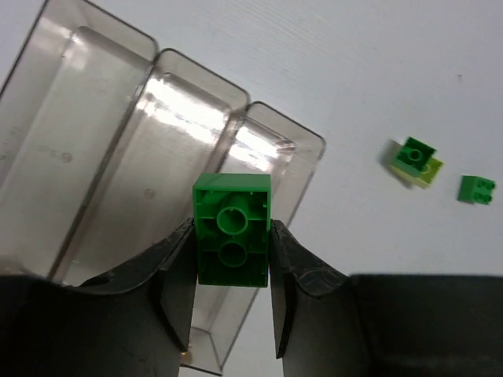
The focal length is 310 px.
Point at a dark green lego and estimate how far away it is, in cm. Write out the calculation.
Location: (233, 236)
Edges: (230, 286), (232, 173)
Size in pixels = sqrt((232 - 230)^2 + (286 - 173)^2) = 113 px
Real size: about 5.0 cm
Depth = focal length * real size / size in pixels = 310 * 5.0 / 113 = 13.7 cm
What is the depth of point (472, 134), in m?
0.391
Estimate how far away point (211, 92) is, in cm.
29.7
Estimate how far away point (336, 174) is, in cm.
34.6
